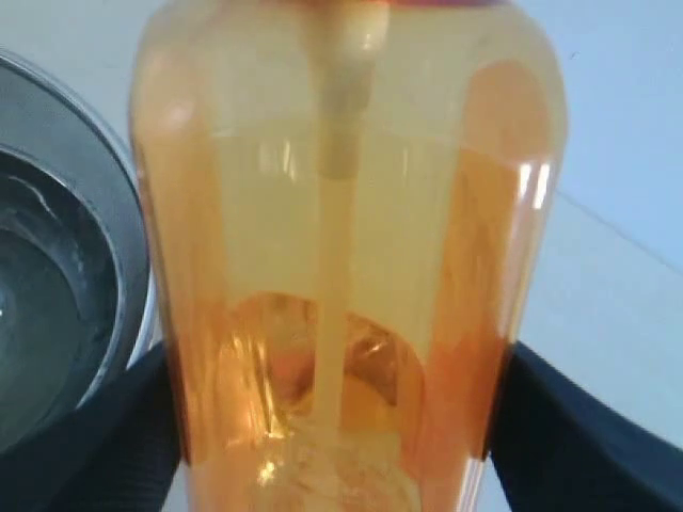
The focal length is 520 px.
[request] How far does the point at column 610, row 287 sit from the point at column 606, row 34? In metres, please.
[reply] 0.195
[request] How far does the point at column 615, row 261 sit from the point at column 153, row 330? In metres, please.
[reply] 0.388
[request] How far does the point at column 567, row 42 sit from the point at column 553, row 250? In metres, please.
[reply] 0.157
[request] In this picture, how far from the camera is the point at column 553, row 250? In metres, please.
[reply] 0.423
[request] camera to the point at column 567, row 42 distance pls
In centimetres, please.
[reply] 36.5
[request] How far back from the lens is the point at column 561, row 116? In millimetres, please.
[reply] 405
